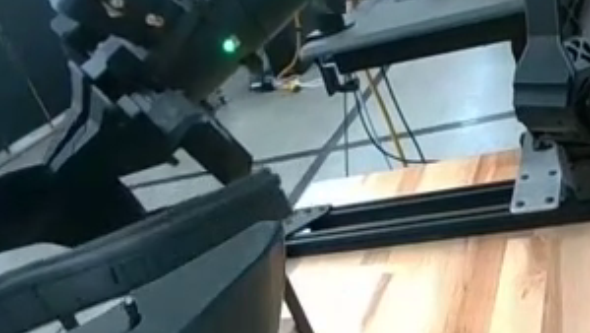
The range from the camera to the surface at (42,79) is 498.8 centimeters.
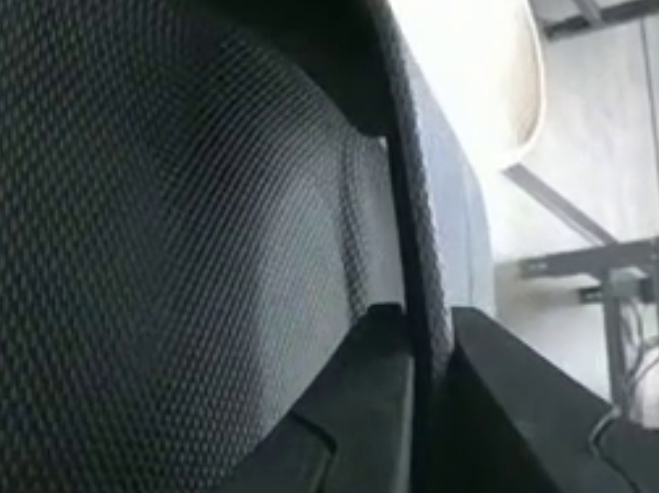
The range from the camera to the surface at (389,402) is 8.0 centimeters.
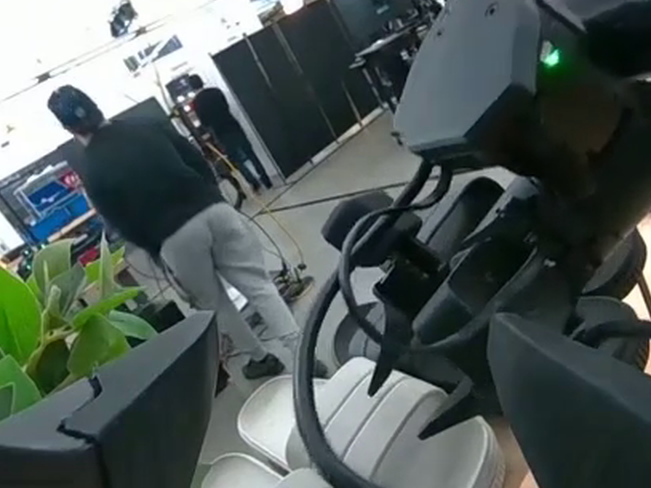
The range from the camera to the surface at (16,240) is 341.4 centimeters.
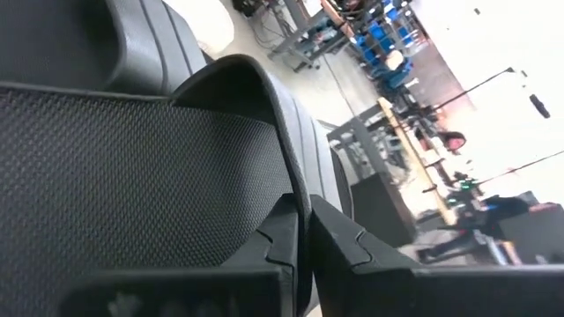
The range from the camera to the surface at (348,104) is 471.1 centimeters.
